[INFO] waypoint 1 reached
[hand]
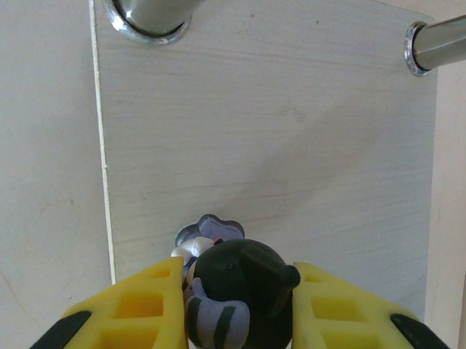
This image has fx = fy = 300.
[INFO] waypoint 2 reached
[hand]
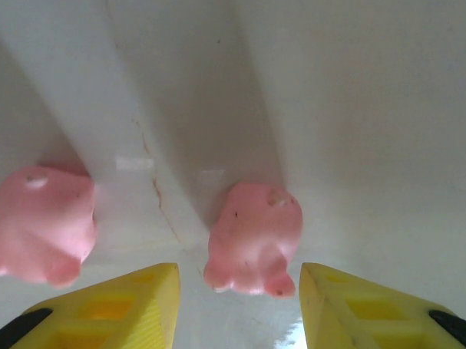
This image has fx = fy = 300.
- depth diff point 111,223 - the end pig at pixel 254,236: 2.5 centimetres
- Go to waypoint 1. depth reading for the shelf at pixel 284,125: 13.6 centimetres
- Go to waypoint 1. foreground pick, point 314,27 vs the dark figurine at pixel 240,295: the dark figurine at pixel 240,295
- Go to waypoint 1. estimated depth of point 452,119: 31.5 centimetres
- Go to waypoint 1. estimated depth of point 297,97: 13.8 centimetres
